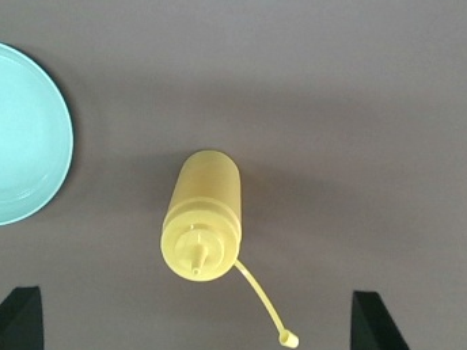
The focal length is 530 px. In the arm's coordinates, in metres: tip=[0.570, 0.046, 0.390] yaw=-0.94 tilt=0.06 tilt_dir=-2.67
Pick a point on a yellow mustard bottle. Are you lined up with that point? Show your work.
Yellow mustard bottle: pixel (201, 215)
Spot straight below the gripper: (226, 103)
Offset right in the image: about -0.017 m
Offset up in the image: about -0.061 m
Image right, in the arm's axes = (cos(yaw), sin(yaw)) = (cos(-0.94), sin(-0.94)) = (0.590, -0.808)
Image up, in the arm's axes = (-sin(yaw), cos(yaw)) = (0.808, 0.590)
Move = offset right * image right + offset up * image up = -0.017 * (0.590, -0.808) + (-0.061) * (0.808, 0.590) = (-0.059, -0.022) m
Target = tip + move = (0.570, 0.046) + (-0.059, -0.022) = (0.511, 0.024) m
Length of the move = sqrt((-0.059)^2 + (-0.022)^2) = 0.063 m
Lined up (within 0.02 m)? 0.063 >= 0.02, so no
